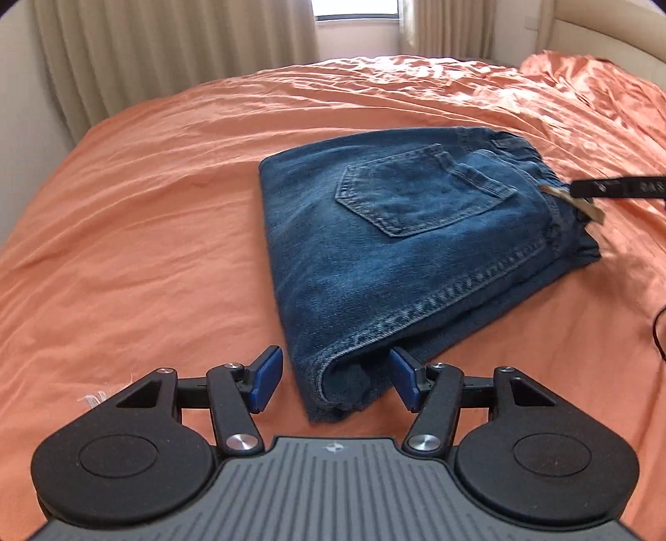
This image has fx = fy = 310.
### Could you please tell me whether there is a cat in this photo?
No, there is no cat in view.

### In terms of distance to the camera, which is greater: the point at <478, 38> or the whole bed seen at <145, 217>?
the point at <478, 38>

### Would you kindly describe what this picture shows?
A folded piece of blue denim clothing lies on a bed with a wrinkled orange sheet, with a black and grey gripper in the foreground, part of another dark tool at the right, and curtains in the background.

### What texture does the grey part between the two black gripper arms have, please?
It has a surface of parallel raised ridges.

